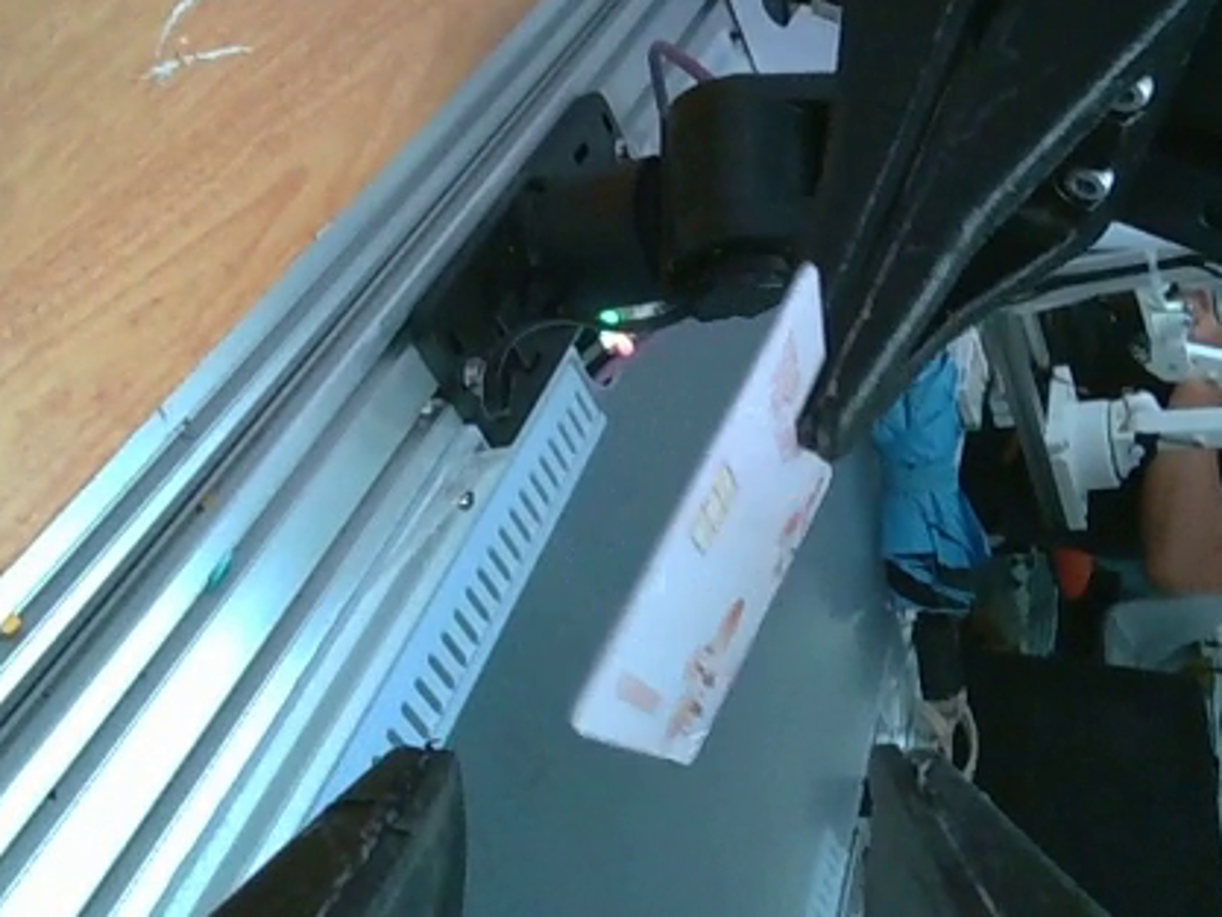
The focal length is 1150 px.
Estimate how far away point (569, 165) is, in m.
0.540
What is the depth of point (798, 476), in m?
0.149
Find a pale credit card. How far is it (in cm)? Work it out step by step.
Position in the image: (681, 640)
Endpoints: (627, 747), (825, 351)
Size in the image = sqrt((825 - 627)**2 + (747 - 351)**2) = 443 px
Physical size ~ 5.4 cm
Depth = focal length * physical size / size in the image = 1150 * 5.4 / 443 = 14.0 cm
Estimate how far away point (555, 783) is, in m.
0.486
